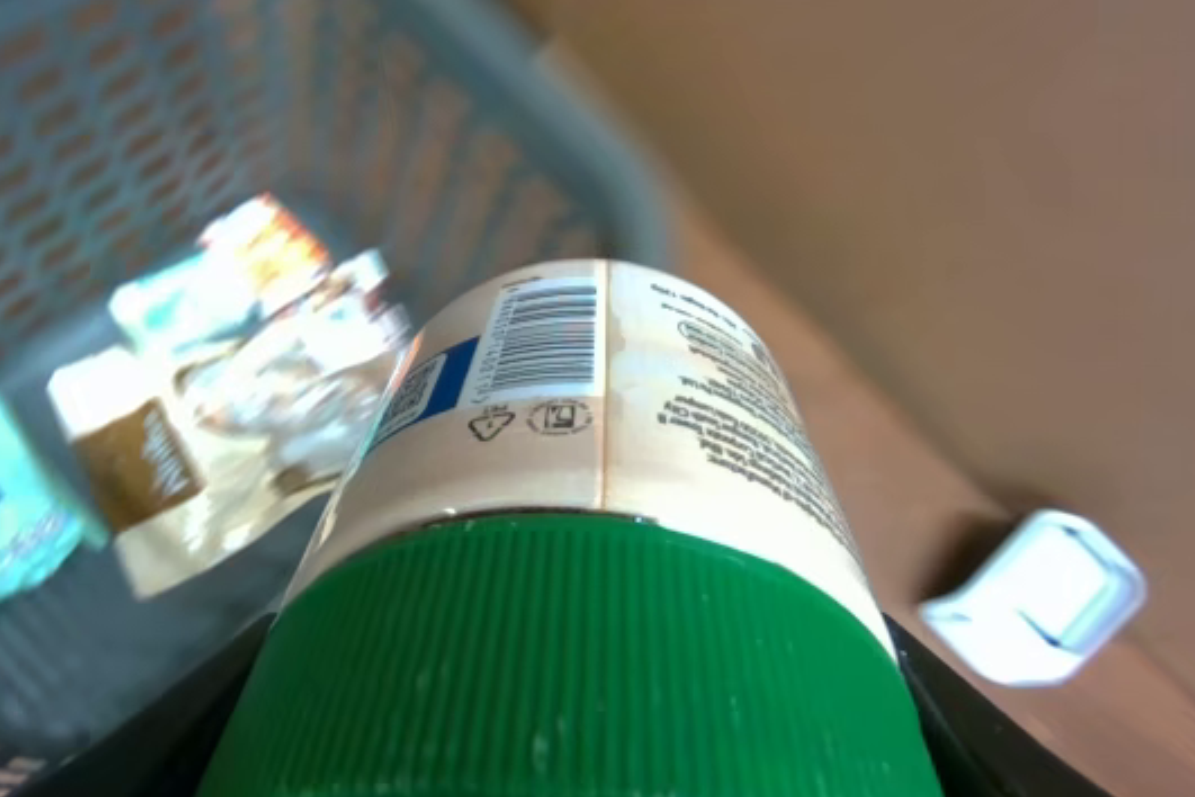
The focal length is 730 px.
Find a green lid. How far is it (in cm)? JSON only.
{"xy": [529, 656], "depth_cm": 5.2}
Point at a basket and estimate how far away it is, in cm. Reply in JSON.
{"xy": [39, 127], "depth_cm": 35.5}
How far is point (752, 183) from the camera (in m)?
0.64
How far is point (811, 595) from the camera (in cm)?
6.3
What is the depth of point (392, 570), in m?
0.06
